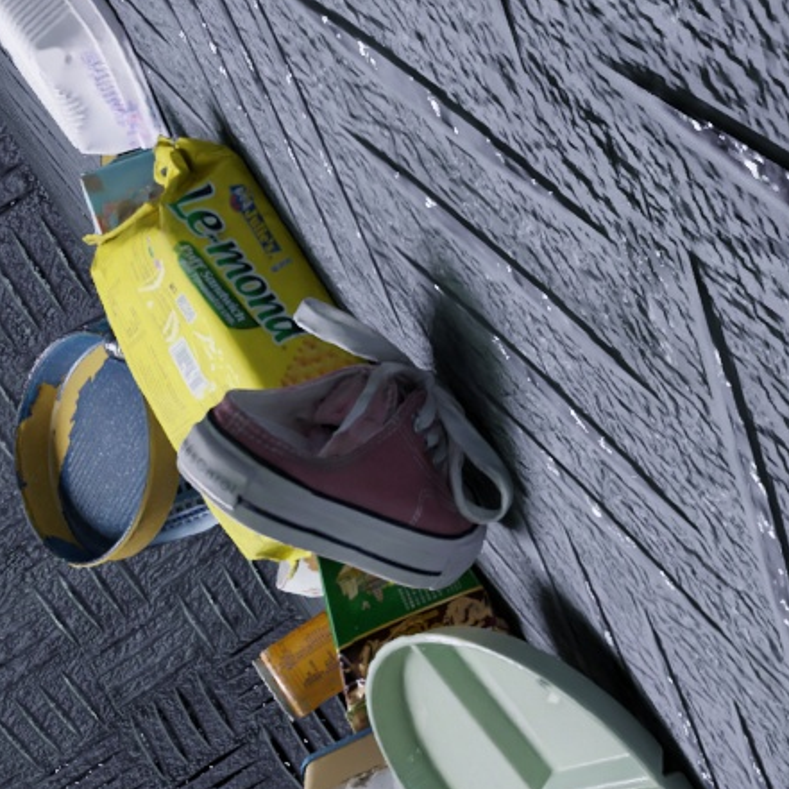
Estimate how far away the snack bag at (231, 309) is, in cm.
94.8
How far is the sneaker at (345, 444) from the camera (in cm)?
75.2
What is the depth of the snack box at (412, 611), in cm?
103.6
